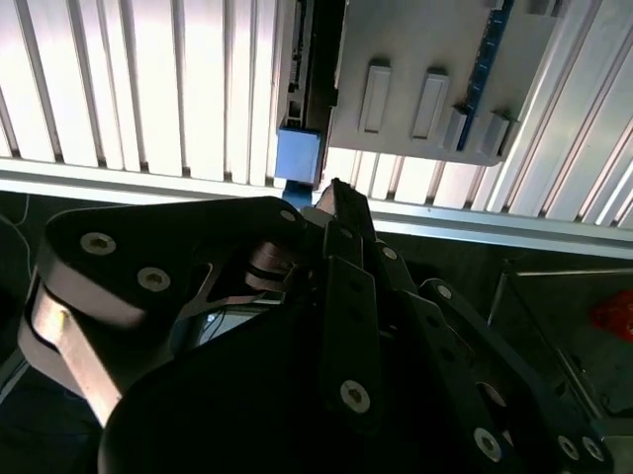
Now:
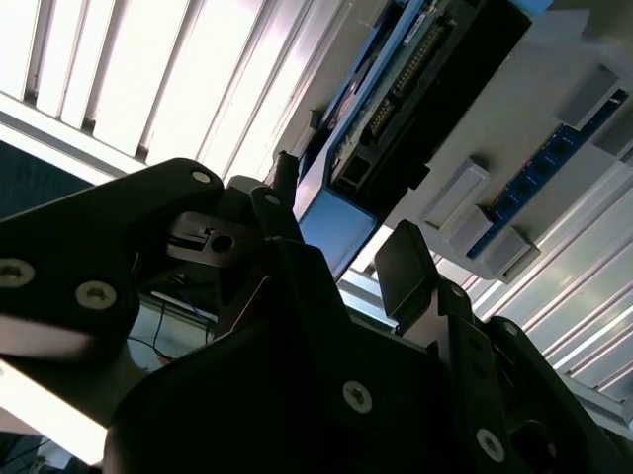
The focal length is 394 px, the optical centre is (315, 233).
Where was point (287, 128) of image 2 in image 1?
[278, 109]
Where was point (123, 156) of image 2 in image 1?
[173, 178]
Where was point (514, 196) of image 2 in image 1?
[476, 85]
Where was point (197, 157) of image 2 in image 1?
[225, 158]
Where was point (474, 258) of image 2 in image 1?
[464, 150]
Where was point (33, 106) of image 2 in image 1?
[105, 167]
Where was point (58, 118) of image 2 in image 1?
[123, 169]
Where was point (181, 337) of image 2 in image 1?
hidden
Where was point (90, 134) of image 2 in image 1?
[147, 172]
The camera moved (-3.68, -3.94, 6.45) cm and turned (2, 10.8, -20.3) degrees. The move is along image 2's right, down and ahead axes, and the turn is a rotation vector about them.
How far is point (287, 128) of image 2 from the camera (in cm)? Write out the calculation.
Same point in image 1: (278, 109)
Lens distortion: small
Corrected for the turn = (278, 109) rotated by (-2, -10.8, 20.3) degrees = (248, 102)
Shift in x = 248 - 287 = -39 px
Pixels from centre = 248 - 315 = -67 px
Depth = (focal length * move right - pixels from centre * move ahead) / shift = (394 * (-3.68) - (-67) * 6.45) / (-39) = (-1449.92 - (-432.15)) / (-39) = -1017.77 / (-39) = 26.1 cm
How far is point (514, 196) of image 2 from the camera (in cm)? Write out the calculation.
Same point in image 1: (476, 85)
Lens distortion: small
Corrected for the turn = (476, 85) rotated by (-2, -10.8, 20.3) degrees = (430, 157)
Shift in x = 430 - 514 = -84 px
Pixels from centre = 430 - 315 = 115 px
Depth = (focal length * move right - pixels from centre * move ahead) / shift = (394 * (-3.68) - 115 * 6.45) / (-84) = (-1449.92 - 741.75) / (-84) = -2191.67 / (-84) = 26.1 cm
